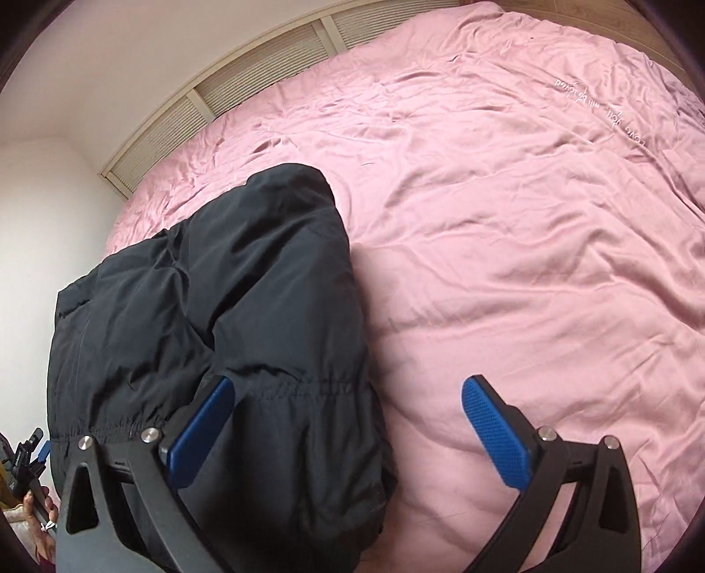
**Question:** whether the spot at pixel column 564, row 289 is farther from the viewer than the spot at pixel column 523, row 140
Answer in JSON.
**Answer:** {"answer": false}

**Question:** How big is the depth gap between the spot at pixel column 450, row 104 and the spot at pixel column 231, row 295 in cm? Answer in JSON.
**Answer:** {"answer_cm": 16.8}

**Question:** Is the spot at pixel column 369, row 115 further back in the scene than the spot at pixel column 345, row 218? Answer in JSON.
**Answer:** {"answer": true}

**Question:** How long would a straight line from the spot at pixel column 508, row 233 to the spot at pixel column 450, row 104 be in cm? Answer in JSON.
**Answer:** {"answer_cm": 27.0}

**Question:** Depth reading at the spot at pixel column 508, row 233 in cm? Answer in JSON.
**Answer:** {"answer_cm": 20.1}

